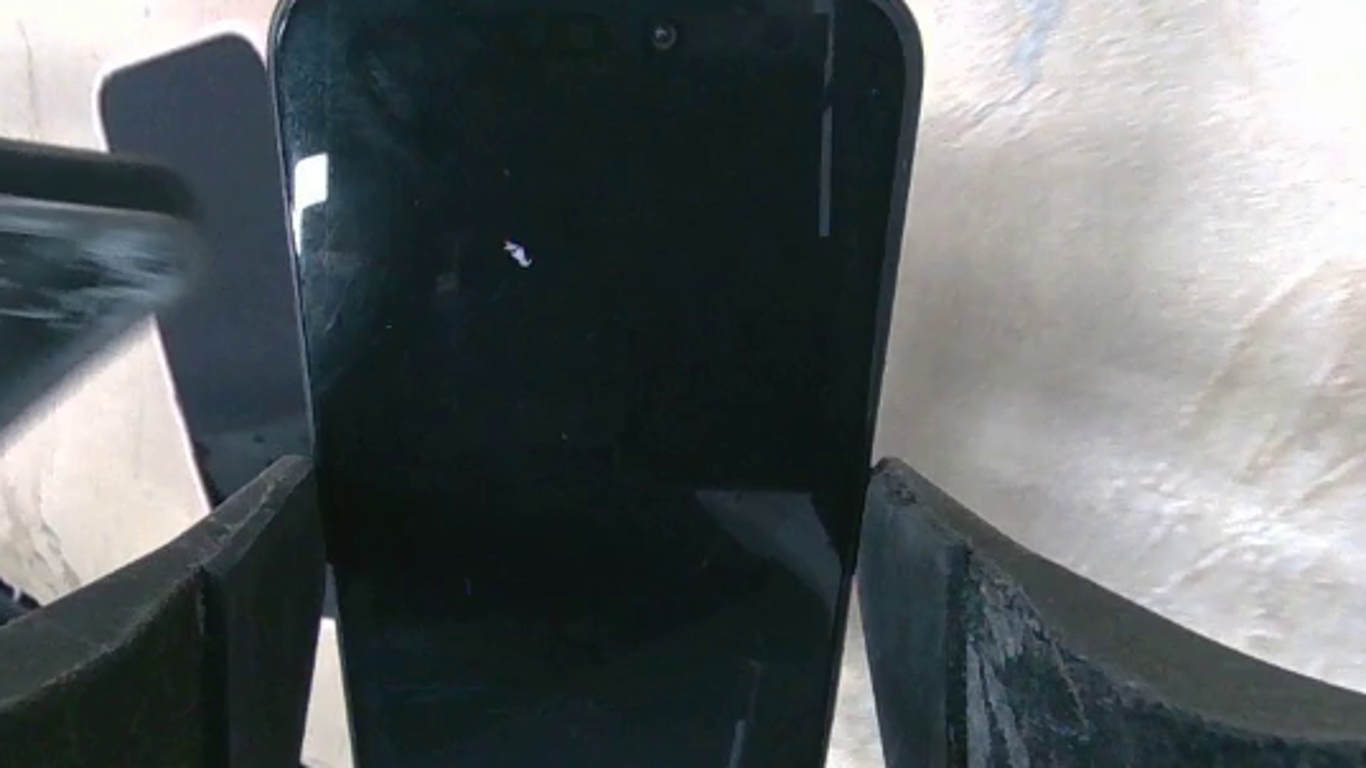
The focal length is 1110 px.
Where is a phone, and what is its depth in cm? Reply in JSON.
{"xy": [599, 133], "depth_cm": 12.2}
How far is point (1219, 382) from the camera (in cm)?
16.0
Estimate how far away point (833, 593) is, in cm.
14.5
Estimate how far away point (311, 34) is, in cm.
11.9
